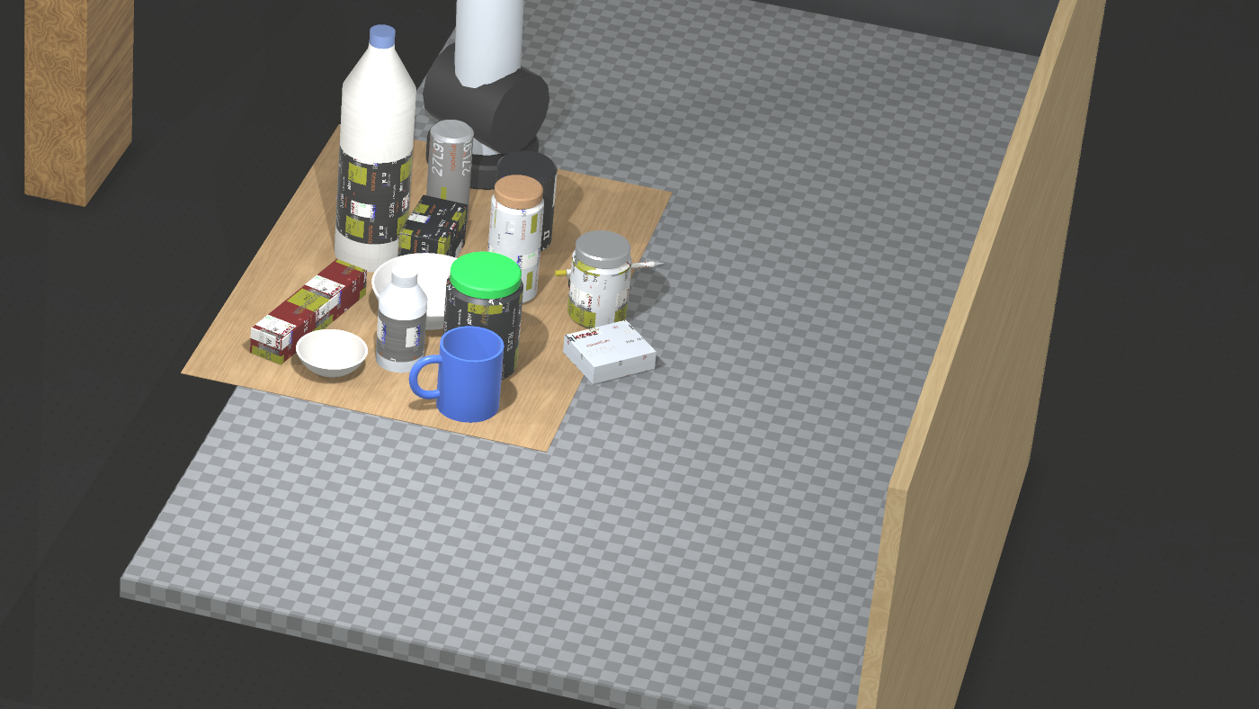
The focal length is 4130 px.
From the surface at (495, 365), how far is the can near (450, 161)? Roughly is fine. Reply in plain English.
approx 0.4 metres

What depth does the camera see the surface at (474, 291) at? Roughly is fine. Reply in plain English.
It's roughly 4.8 metres from the lens.

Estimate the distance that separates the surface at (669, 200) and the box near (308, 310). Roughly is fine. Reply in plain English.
Estimated: 0.6 metres.

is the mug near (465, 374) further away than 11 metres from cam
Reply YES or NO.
NO

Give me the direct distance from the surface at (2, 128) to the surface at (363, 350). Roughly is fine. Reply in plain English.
That's roughly 1.8 metres.

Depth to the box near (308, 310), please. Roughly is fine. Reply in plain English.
About 4.9 metres.

